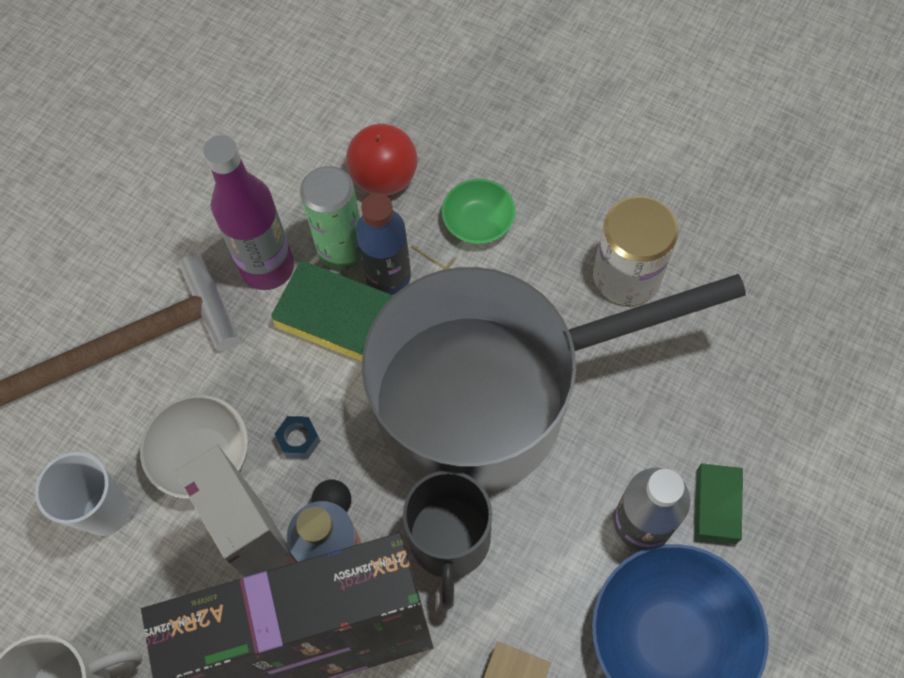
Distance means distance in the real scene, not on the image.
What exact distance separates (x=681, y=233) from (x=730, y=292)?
198 mm

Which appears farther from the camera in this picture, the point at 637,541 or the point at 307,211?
the point at 307,211

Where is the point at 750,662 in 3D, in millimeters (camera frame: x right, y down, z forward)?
(270, 292, 952)

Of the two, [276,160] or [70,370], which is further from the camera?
[276,160]

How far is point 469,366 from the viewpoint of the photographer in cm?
110.1

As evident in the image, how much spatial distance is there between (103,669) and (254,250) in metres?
0.418

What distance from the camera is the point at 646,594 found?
3.294 feet

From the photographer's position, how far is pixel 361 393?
1.096m

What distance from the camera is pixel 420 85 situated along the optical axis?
1.244 metres

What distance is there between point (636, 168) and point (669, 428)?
0.310 meters

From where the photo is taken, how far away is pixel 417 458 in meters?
0.966

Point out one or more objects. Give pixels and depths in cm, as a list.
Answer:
- bowl (679,618): 99.8 cm
- cup (80,493): 103.5 cm

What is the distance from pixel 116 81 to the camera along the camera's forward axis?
1.256 m

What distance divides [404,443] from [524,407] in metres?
0.176

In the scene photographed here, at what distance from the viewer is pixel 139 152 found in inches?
47.89

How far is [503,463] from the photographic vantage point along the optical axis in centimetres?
95.7

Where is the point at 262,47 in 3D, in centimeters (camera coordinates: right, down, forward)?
(-22.9, -35.1, 127.0)

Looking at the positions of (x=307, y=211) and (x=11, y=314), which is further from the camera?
(x=11, y=314)
